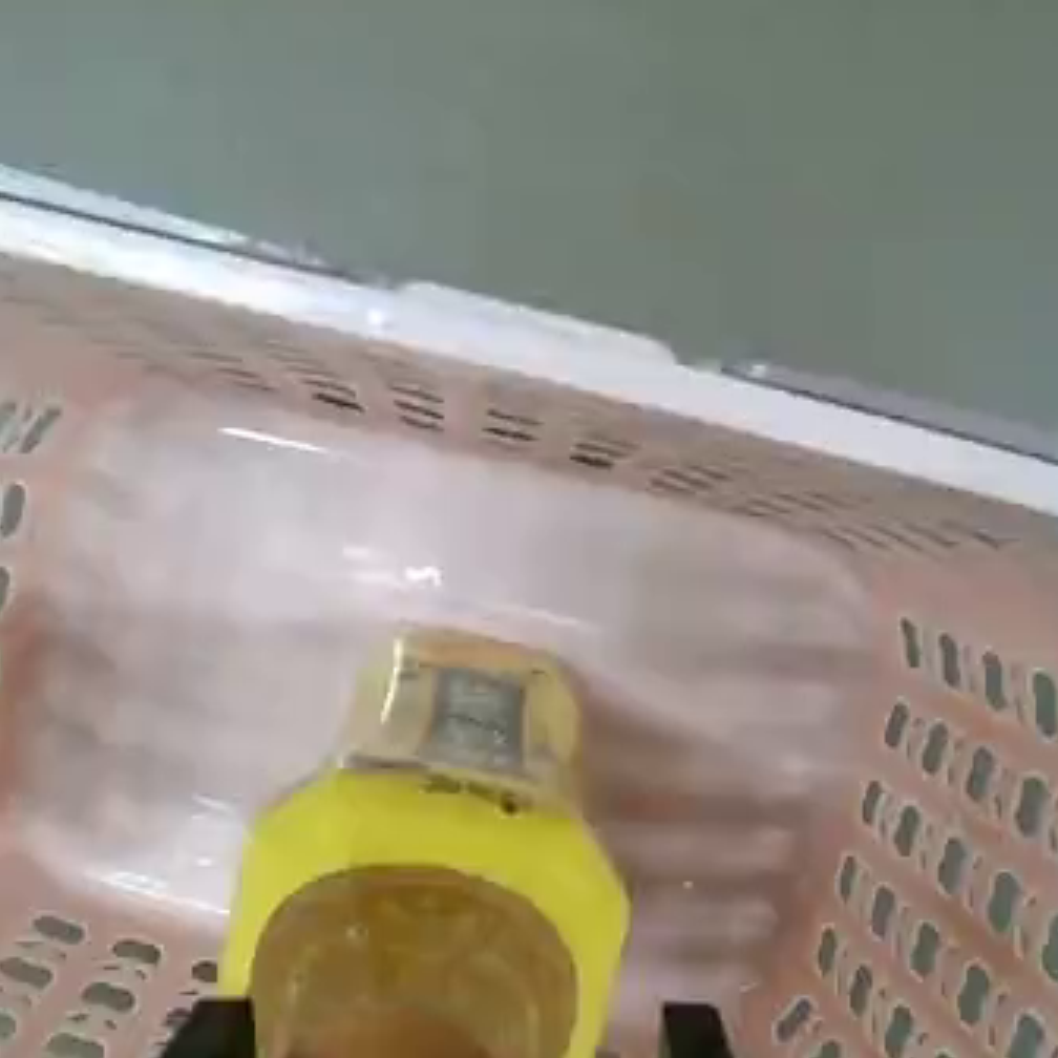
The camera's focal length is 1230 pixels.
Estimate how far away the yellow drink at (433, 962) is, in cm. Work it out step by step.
Physical span ≈ 5.8 cm
Edges: (229, 913), (606, 1004)
Span in the image = √((606 − 229)² + (1004 − 913)²) = 388 px
Depth = focal length × physical span ÷ span in the image = 1230 × 5.8 ÷ 388 = 18.4 cm
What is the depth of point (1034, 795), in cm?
25.8
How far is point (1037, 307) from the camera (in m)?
0.339
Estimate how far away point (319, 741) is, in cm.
35.2
